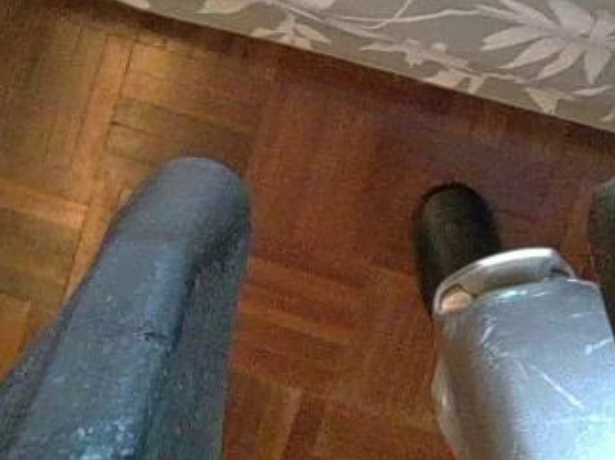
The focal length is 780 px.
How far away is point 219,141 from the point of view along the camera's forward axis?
0.703 metres

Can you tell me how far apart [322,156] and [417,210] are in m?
0.098

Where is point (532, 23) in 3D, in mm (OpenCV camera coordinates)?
(98, -91, 324)

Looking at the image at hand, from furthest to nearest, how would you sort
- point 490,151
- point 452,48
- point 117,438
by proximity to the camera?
point 490,151, point 452,48, point 117,438

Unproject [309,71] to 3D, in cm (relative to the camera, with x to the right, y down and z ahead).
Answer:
(0.0, -14.3, 68.2)

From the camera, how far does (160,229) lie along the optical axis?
80 mm

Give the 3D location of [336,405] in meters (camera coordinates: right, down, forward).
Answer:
(0.026, 0.162, 0.721)

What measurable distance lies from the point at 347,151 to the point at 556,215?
197 mm

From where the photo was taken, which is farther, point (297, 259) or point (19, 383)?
point (297, 259)

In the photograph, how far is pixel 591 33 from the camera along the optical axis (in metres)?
0.315

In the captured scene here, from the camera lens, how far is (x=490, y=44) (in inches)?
14.35

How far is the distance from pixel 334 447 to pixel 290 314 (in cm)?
13.2

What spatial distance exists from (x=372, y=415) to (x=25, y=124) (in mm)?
420

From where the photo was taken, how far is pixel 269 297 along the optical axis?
712mm

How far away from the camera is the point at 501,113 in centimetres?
66.4

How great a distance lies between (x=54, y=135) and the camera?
72.3cm

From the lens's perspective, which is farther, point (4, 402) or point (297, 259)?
point (297, 259)

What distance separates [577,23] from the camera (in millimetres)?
308

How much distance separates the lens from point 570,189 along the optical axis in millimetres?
667

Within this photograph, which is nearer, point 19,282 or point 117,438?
point 117,438

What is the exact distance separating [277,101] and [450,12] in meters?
0.367

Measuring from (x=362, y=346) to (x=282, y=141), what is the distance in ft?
0.662

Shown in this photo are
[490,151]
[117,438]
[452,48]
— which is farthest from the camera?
[490,151]
